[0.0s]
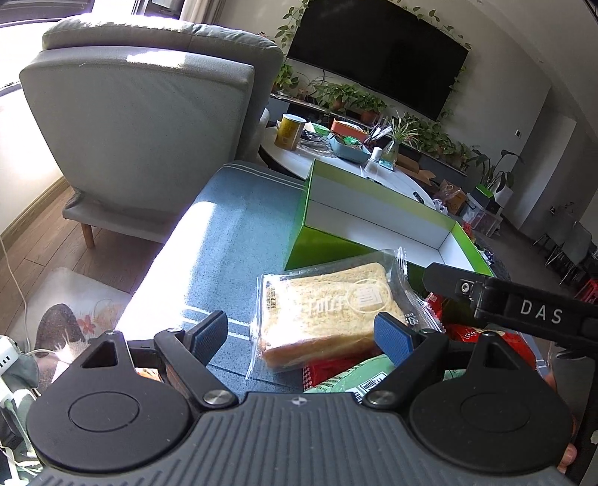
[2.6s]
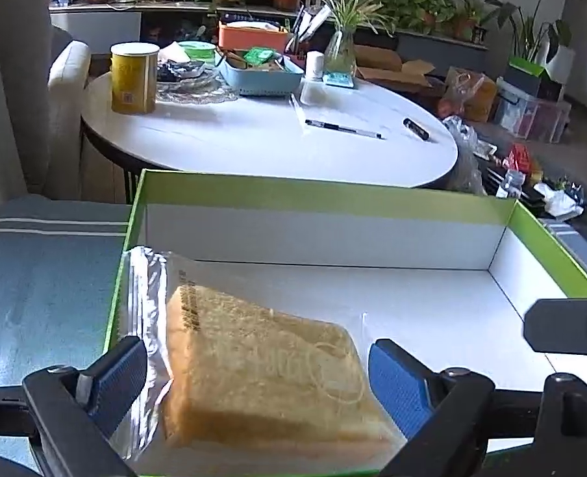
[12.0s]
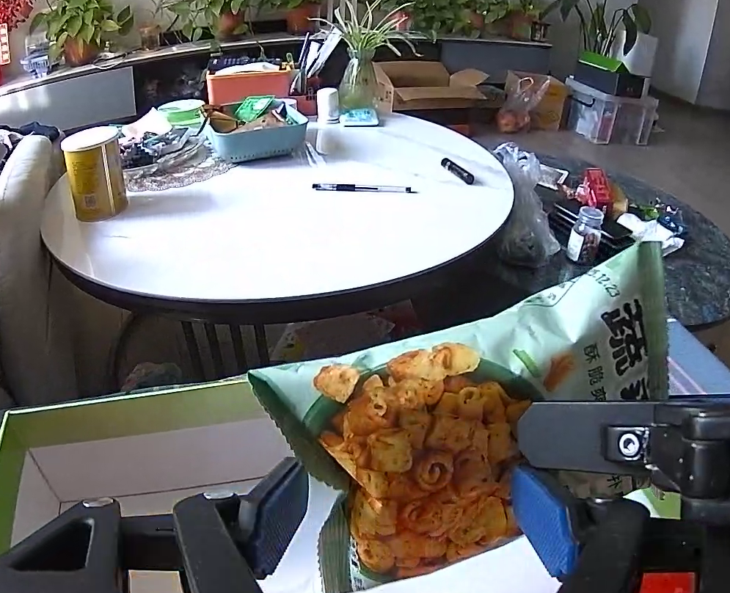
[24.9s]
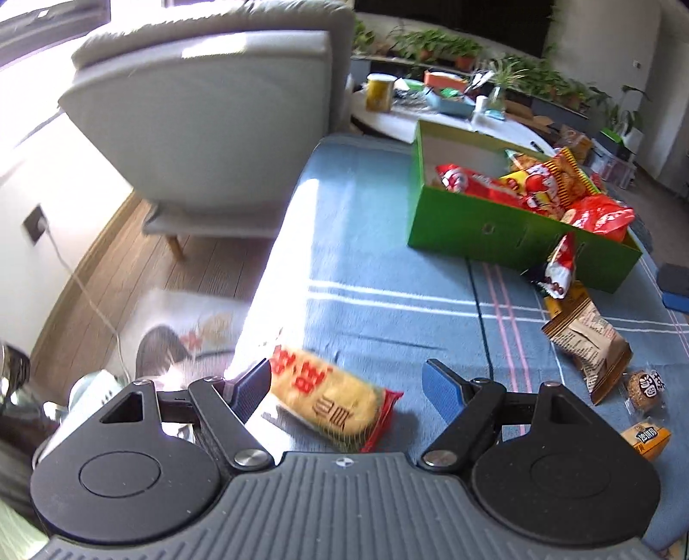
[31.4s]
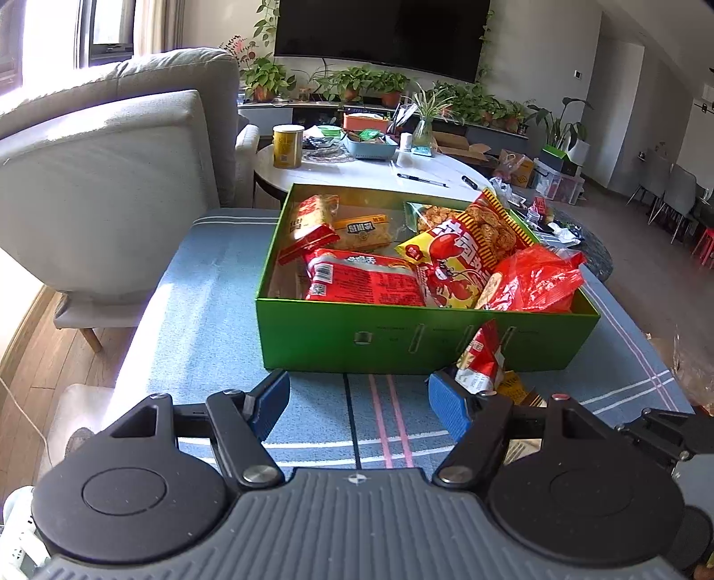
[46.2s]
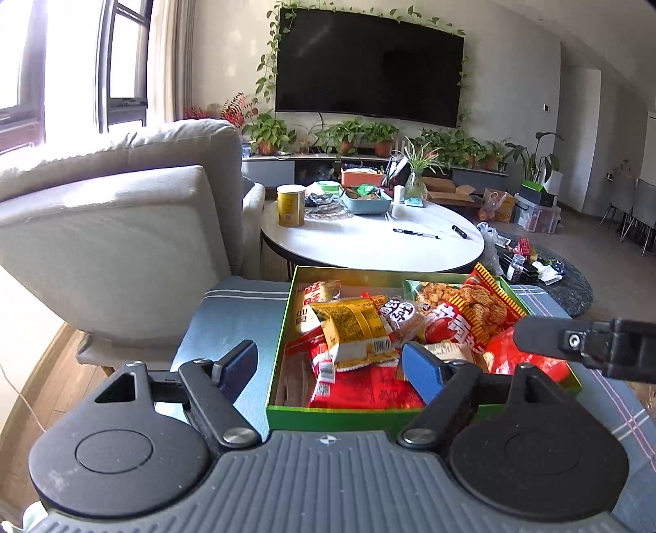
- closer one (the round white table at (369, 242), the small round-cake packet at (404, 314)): small round-cake packet
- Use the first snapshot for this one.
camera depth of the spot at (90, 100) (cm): 37.2
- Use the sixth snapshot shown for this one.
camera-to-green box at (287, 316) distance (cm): 29.0
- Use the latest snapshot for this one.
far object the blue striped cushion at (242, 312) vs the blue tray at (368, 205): blue tray
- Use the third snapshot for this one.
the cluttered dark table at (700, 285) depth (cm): 79.8
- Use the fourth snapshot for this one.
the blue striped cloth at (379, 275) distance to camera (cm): 27.9
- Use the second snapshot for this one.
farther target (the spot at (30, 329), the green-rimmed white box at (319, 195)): green-rimmed white box at (319, 195)
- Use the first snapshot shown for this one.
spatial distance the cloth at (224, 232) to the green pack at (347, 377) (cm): 21.4
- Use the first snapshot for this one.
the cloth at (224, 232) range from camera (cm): 31.0
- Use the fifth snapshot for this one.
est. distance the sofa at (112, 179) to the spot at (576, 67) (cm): 375.2
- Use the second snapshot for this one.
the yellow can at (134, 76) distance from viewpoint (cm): 76.5
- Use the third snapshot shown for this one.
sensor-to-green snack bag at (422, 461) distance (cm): 12.8
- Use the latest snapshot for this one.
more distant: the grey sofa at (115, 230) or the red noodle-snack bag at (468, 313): grey sofa
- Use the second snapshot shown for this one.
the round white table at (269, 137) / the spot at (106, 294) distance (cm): 55.5
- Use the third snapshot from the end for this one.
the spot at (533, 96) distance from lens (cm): 191.2
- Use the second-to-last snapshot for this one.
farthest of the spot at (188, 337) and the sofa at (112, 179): sofa at (112, 179)
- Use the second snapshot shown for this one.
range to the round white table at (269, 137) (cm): 79.8
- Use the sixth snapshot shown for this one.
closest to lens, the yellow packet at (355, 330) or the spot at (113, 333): yellow packet at (355, 330)
